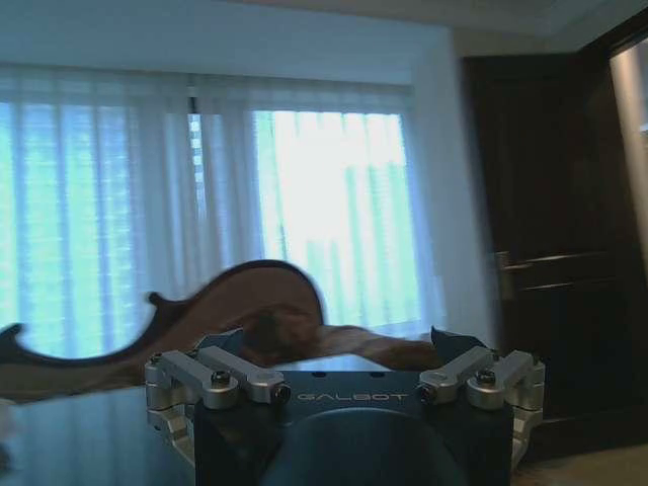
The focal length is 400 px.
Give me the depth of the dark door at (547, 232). Its depth is about 6.4 feet.
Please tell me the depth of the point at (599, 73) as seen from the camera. About 6.8 feet from the camera.
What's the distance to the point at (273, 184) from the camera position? Roughly 8.8 feet from the viewpoint.
